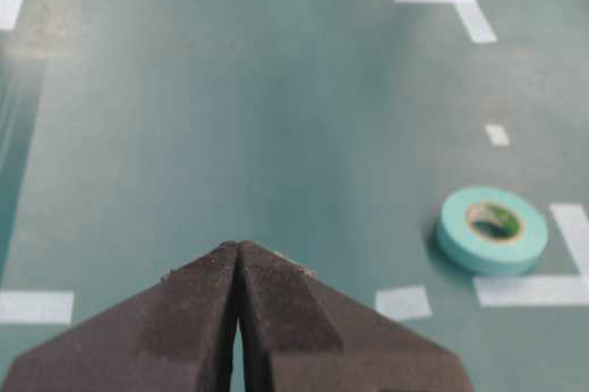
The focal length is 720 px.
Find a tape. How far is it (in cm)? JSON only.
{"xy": [489, 229], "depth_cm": 37.0}
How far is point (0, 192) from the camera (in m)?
0.373
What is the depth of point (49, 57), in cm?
45.6
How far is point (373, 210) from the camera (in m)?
0.377
